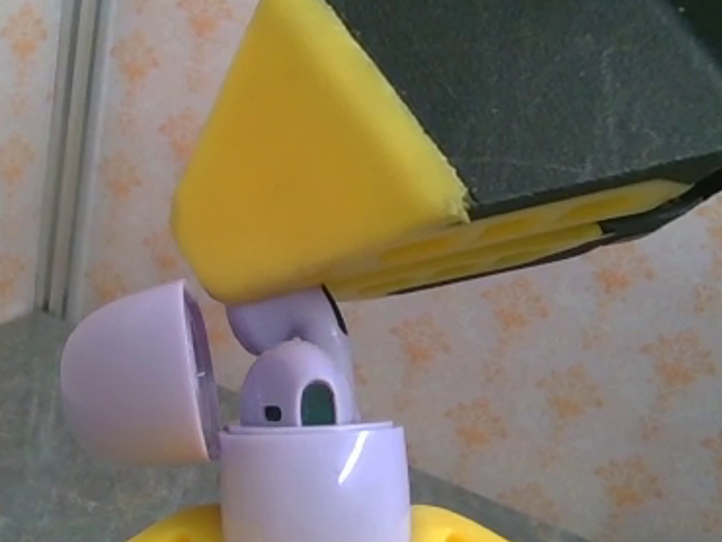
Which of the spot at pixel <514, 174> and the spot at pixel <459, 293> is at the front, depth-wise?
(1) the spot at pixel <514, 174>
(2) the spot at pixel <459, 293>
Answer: 1
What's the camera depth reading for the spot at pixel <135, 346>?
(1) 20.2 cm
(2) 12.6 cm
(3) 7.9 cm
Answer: 3
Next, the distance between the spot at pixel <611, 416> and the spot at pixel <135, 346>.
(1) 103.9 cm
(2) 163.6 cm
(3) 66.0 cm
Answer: 3
